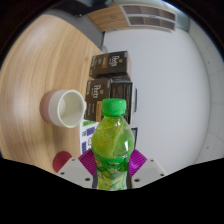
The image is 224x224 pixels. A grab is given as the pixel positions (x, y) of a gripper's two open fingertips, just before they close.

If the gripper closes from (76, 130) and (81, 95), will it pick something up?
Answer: No

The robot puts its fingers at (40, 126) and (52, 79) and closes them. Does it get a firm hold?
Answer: No

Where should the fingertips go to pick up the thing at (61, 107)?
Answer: [[62, 129], [66, 87]]

